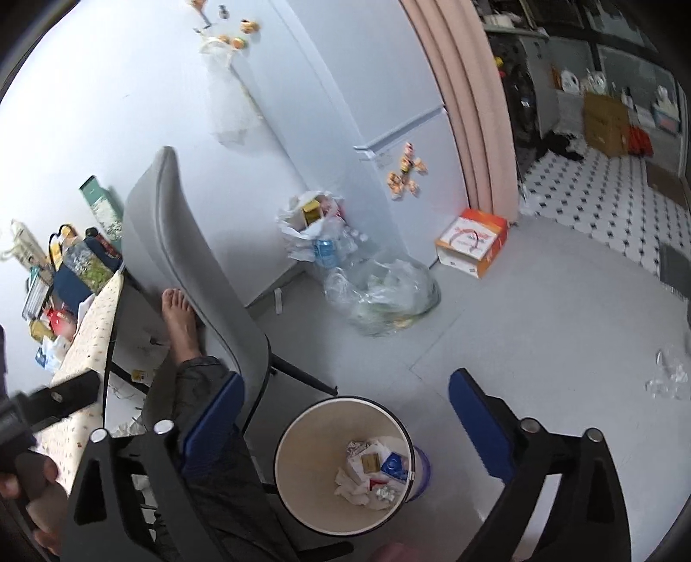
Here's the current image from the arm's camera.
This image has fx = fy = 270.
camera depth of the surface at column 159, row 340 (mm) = 1092
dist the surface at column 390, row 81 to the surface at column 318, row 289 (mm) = 945
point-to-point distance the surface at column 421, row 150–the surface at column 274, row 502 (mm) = 1290
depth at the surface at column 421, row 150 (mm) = 771
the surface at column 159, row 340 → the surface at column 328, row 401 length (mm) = 1131
